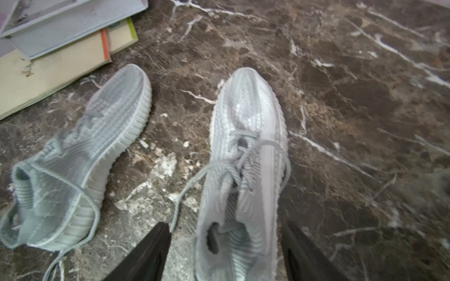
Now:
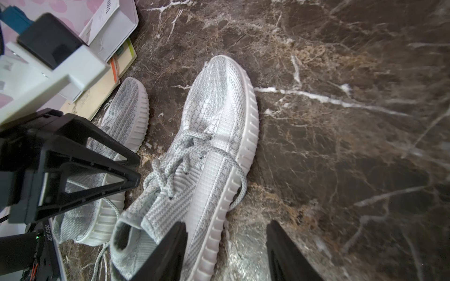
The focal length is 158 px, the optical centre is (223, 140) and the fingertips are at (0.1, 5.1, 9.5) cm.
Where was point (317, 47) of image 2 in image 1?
[321, 106]
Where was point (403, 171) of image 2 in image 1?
[365, 215]
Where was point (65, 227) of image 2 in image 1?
[28, 228]
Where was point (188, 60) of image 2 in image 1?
[203, 70]
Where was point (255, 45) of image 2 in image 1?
[272, 84]
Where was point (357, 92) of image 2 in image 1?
[344, 151]
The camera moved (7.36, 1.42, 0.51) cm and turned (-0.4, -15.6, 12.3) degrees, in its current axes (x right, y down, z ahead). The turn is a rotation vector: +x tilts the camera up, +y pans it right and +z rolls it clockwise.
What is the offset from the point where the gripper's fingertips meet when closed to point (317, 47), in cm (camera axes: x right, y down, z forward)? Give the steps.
Match in image 1: (321, 106)
Lens distortion: small
With the camera's turn undone = (321, 106) rotated by (0.4, 15.6, -12.3) degrees = (381, 66)
Parallax in x = 381 - 317 = 64 px
Pixels from centre = 381 - 223 = 158 px
Depth = (focal length × move right - pixels from centre × move ahead) / parallax = (158 × 7.36 - 158 × 0.51) / 64 = (1162.88 - 80.58) / 64 = 1082.3 / 64 = 16.9 cm
Right of the camera ≈ 10.1 cm
Down from the camera ≈ -9.4 cm
Offset = (right, down, depth) - fingertips = (10.1, -9.4, 16.9) - (0.1, 5.1, 9.5) = (10.0, -14.5, 7.4) cm
Between the fingers? no
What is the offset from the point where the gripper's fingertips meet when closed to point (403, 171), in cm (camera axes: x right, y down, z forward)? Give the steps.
Match in image 1: (365, 215)
Lens distortion: small
With the camera's turn undone = (365, 215) rotated by (0.4, 15.6, -12.3) degrees = (492, 193)
Parallax in x = 492 - 403 = 89 px
Pixels from centre = 492 - 223 = 269 px
Depth = (focal length × move right - pixels from centre × move ahead) / parallax = (158 × 7.36 - 269 × 0.51) / 89 = (1162.88 - 137.19) / 89 = 1025.69 / 89 = 11.5 cm
Right of the camera ≈ 13.2 cm
Down from the camera ≈ 2.1 cm
Offset = (right, down, depth) - fingertips = (13.2, 2.1, 11.5) - (0.1, 5.1, 9.5) = (13.1, -3.0, 2.0) cm
Between the fingers? no
